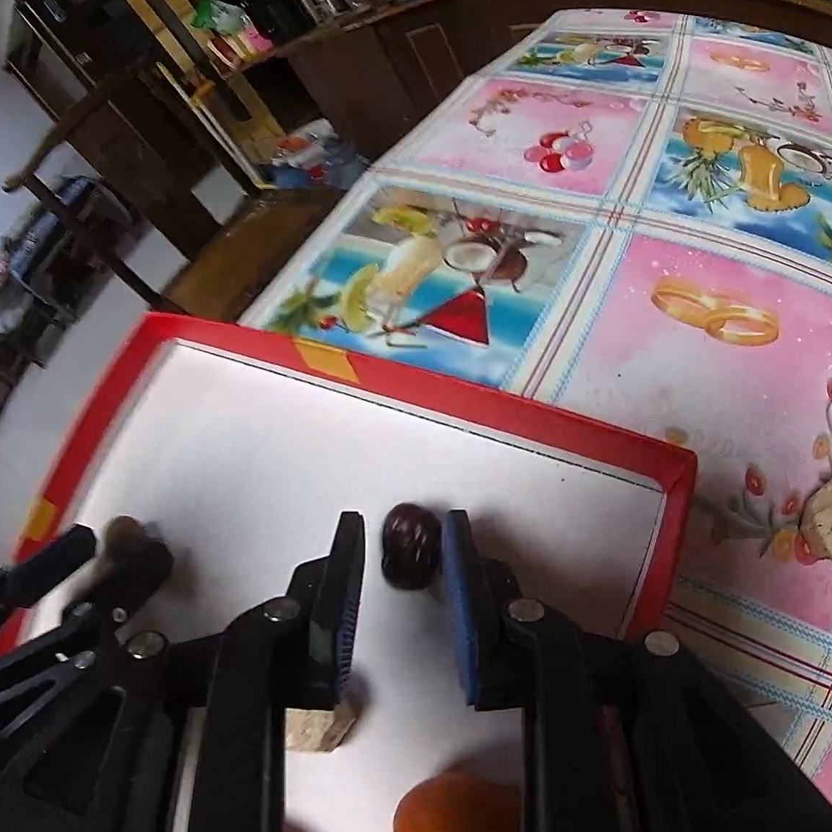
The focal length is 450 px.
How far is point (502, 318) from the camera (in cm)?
17.1
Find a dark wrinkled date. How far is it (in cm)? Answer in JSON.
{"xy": [410, 537], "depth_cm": 12.0}
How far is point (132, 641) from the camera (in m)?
0.063
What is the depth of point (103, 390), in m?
0.202
